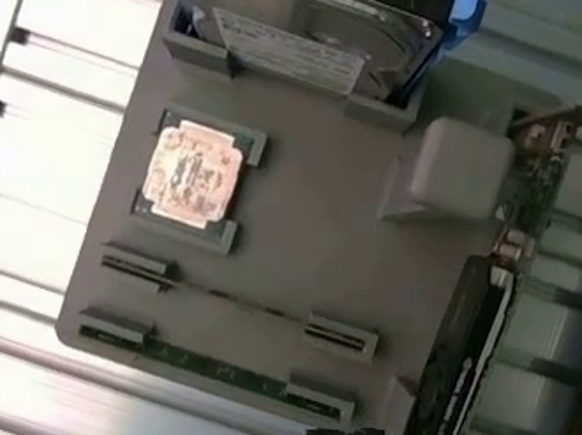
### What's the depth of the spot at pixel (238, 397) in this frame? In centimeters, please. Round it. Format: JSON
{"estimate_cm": 35}

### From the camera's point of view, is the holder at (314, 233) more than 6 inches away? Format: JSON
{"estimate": true}

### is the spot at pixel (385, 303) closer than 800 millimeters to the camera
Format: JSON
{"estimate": true}

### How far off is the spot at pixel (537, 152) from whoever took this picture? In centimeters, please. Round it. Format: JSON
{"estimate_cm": 31}

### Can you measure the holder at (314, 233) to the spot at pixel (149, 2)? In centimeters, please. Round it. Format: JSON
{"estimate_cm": 15}

